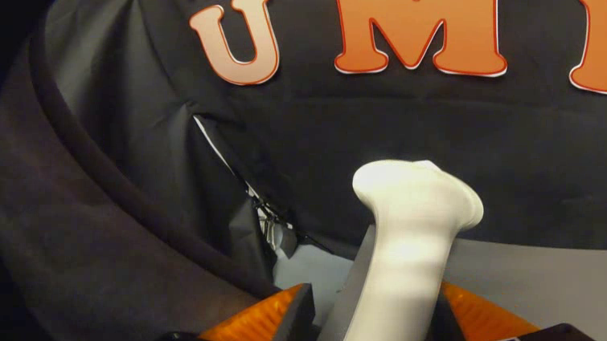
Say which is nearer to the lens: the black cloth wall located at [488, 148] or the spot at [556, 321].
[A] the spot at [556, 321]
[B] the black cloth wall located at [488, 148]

[A]

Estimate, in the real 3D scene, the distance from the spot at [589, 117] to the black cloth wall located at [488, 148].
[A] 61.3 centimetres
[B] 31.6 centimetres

[B]

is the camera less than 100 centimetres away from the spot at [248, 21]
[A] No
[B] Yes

[B]

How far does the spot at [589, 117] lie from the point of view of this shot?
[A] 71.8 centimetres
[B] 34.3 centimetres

[B]

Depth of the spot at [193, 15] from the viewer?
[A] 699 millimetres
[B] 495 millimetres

[A]

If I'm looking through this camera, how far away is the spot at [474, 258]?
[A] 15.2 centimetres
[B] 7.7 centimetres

[A]

